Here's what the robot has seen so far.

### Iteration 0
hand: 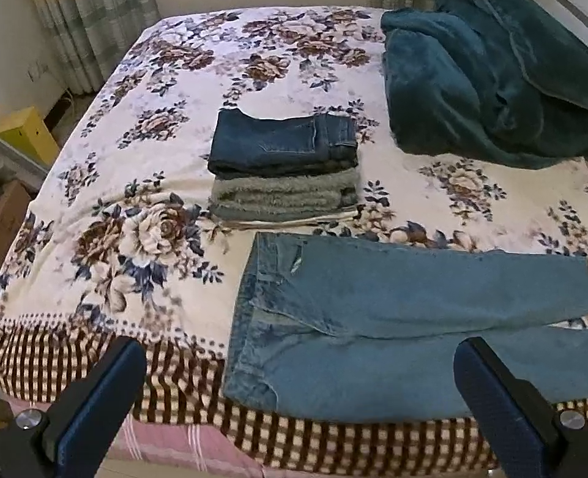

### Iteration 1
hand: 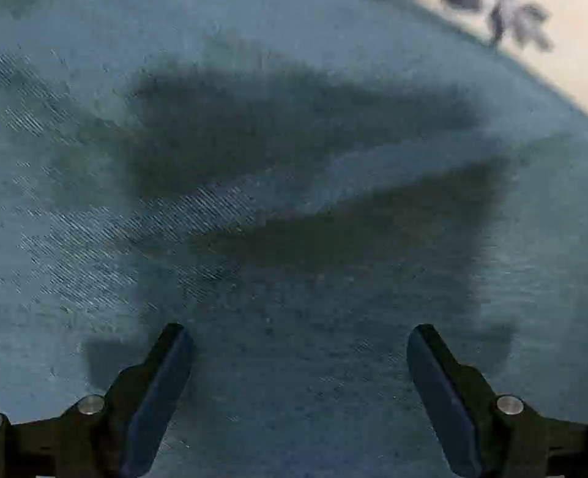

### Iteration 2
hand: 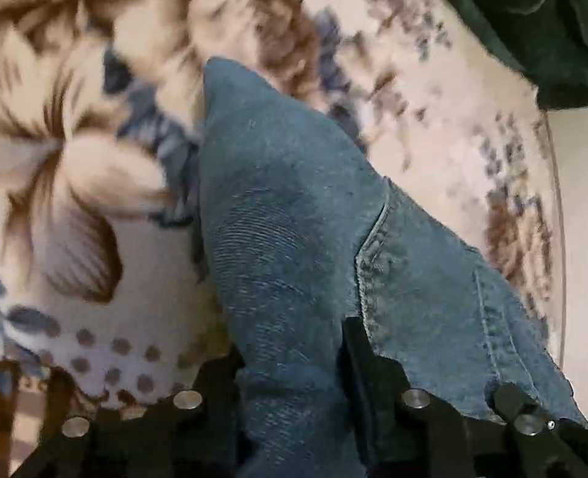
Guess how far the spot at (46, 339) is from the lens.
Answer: I'd estimate 151mm.
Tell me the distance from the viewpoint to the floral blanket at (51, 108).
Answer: It's roughly 166mm from the lens.
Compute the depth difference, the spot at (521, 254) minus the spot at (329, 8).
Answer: Roughly 162mm.
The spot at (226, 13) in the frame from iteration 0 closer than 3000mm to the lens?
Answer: Yes.
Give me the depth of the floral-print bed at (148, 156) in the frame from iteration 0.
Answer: The floral-print bed at (148, 156) in the frame from iteration 0 sits about 982mm away.
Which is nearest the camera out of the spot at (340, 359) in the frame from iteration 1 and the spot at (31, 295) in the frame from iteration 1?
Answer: The spot at (31, 295) in the frame from iteration 1 is nearer.
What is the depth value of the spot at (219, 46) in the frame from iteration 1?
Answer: 115mm.
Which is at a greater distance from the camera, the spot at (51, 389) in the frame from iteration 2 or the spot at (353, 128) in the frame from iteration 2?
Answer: That's the spot at (353, 128) in the frame from iteration 2.
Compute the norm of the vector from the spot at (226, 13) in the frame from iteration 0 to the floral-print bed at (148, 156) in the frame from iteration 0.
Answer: 988mm or so.
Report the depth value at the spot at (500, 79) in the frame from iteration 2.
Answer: About 544mm.
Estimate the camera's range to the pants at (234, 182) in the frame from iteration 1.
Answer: Estimated at 120mm.
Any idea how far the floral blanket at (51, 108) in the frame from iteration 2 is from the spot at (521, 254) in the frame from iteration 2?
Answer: I get 565mm.
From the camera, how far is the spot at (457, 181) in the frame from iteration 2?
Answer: It's about 388mm away.
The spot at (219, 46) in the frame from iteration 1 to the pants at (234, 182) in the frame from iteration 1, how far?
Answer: It's about 48mm.
